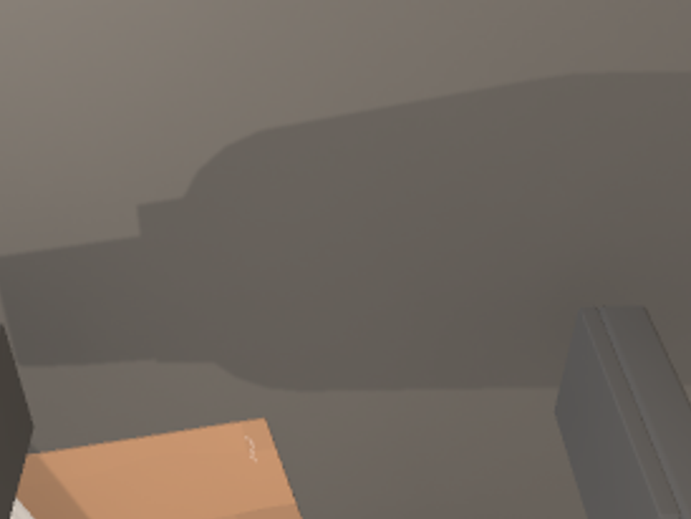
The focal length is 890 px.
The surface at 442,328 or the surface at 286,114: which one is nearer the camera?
surface at 286,114
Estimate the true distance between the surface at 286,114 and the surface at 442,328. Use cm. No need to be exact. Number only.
4
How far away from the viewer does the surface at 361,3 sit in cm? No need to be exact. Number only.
9
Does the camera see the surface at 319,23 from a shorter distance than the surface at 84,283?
yes
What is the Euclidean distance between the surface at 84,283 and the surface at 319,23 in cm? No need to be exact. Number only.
5
